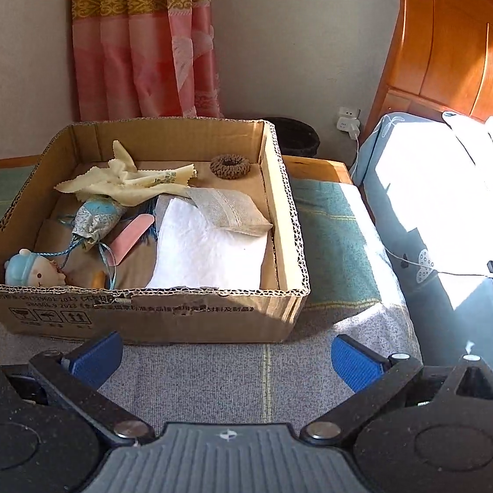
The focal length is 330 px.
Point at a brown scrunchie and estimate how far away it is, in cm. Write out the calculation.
Pixel: (230, 164)
Edges: (209, 166), (250, 166)
Size in the image = 250 - 209 = 41 px
Physical size: about 4.8 cm
Distance = focal length * physical size / size in the image = 330 * 4.8 / 41 = 38.6 cm
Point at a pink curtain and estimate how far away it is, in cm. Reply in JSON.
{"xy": [143, 38], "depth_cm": 59.2}
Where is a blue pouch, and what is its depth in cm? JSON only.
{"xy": [97, 218], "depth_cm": 28.2}
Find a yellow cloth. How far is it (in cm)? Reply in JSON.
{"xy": [124, 180], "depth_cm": 32.0}
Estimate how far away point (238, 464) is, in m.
0.052
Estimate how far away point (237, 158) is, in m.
0.382
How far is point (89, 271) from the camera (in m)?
0.273
